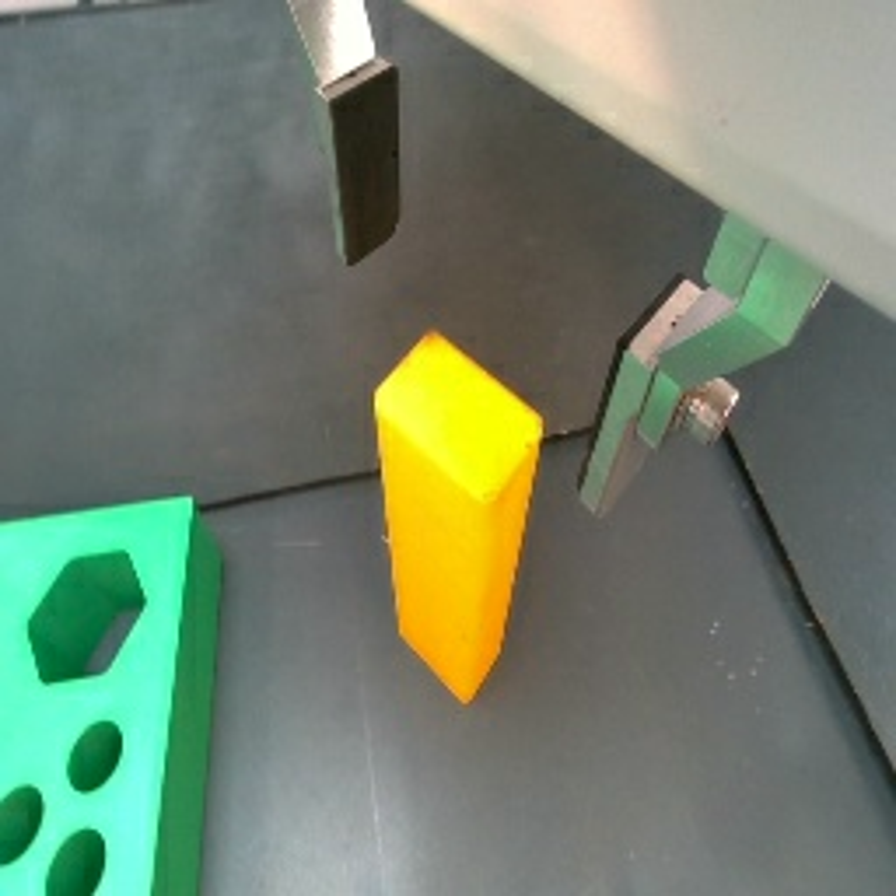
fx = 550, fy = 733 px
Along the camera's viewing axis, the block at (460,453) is 7 inches out.
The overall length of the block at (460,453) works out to 6 inches.
